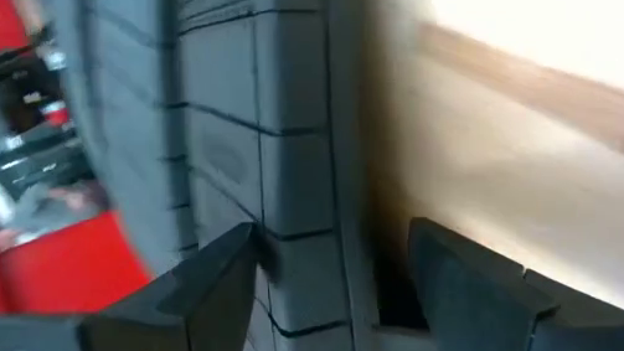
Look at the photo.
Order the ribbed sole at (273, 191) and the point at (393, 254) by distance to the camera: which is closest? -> The ribbed sole at (273, 191).
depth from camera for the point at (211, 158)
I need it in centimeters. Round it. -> 13 cm.
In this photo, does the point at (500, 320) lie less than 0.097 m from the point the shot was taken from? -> Yes.
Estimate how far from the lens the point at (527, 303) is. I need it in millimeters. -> 63 mm.
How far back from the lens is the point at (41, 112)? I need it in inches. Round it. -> 20 in.
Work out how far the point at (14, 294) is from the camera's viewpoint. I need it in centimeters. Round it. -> 35 cm.
